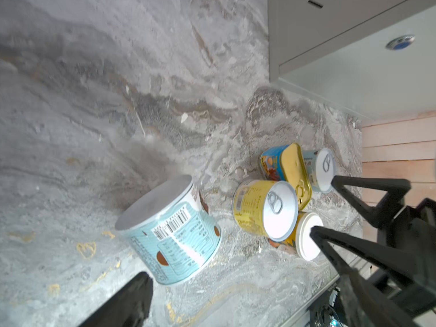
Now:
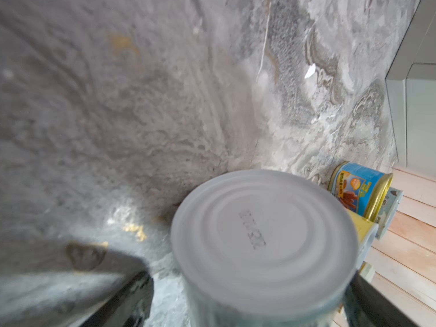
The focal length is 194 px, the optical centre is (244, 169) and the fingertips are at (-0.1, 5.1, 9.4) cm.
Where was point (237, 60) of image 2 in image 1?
[128, 138]
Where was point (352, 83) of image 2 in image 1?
[231, 103]
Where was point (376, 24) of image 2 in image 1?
[228, 64]
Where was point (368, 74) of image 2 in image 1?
[245, 90]
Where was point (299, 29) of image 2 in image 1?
[160, 105]
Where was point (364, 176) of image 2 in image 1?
[274, 153]
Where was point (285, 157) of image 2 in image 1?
[194, 167]
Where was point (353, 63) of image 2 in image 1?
[222, 94]
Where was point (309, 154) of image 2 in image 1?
[218, 158]
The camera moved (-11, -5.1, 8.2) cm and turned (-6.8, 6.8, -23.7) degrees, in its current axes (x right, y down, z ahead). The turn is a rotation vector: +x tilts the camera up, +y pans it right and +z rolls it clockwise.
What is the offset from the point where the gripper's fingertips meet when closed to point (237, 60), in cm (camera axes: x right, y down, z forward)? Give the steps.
In image 1: (128, 138)
Lens distortion: small
Corrected for the turn = (128, 138) rotated by (6.8, -6.8, 23.7) degrees = (120, 56)
Parallax in x = 120 − 237 = -117 px
Pixels from centre = 120 − 244 = -124 px
Depth = (focal length × move right − pixels from centre × move ahead) ÷ parallax = (194 × (-11) − (-124) × 8.2) ÷ (-117) = (-2134 − (-1016.8)) ÷ (-117) = -1117.2 ÷ (-117) = 9.5 cm
Right of the camera ≈ -0.3 cm
Down from the camera ≈ -5.0 cm
From the fingertips = (right, down, depth) − fingertips = (-0.3, -5.0, 9.5) − (-0.1, 5.1, 9.4) = (-0.2, -10.1, 0.1) cm
If I closed now, would that point be between the fingertips? no
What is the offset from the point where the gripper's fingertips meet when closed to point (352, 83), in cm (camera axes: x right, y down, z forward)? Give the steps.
In image 1: (231, 103)
Lens distortion: small
Corrected for the turn = (231, 103) rotated by (6.8, -6.8, 23.7) degrees = (241, 72)
Parallax in x = 241 − 352 = -111 px
Pixels from centre = 241 − 244 = -3 px
Depth = (focal length × move right − pixels from centre × move ahead) ÷ parallax = (194 × (-11) − (-3) × 8.2) ÷ (-111) = (-2134 − (-24.6)) ÷ (-111) = -2109.4 ÷ (-111) = 19.0 cm
Right of the camera ≈ 10.6 cm
Down from the camera ≈ -7.9 cm
From the fingertips = (right, down, depth) − fingertips = (10.6, -7.9, 19.0) − (-0.1, 5.1, 9.4) = (10.7, -13.0, 9.6) cm
If I closed now, would that point be between the fingertips? no
